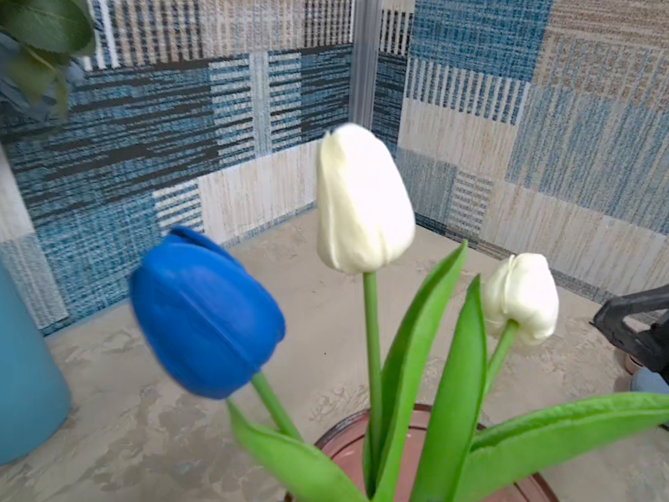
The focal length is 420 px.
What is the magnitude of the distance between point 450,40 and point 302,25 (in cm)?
23.6

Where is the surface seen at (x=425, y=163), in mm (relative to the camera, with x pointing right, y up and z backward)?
(173, 152, -803)

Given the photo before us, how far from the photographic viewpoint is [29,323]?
0.365m

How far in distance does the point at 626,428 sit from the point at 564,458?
23mm

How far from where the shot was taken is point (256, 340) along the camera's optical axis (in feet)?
0.381

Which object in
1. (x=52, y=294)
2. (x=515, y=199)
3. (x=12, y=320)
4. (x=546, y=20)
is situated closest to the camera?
(x=12, y=320)

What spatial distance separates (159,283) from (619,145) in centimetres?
66.4

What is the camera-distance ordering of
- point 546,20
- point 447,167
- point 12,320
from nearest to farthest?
point 12,320, point 546,20, point 447,167

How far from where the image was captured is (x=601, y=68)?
1.864ft

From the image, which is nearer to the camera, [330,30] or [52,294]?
[52,294]

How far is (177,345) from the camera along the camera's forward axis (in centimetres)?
11.0

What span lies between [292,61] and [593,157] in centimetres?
47.6

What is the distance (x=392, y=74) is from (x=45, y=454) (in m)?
0.721

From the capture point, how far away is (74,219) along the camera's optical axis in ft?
1.701

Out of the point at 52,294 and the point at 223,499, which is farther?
the point at 52,294

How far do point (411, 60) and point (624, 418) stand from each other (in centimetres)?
71.4

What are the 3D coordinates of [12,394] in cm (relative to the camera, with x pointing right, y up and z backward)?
(-26.2, -11.1, -34.6)

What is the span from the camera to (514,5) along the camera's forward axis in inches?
24.19

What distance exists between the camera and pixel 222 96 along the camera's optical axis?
0.620 m

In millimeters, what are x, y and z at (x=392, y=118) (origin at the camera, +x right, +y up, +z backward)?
(111, 232, -816)

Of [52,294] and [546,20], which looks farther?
[546,20]

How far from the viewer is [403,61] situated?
760mm

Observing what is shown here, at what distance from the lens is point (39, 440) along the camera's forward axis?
1.231ft
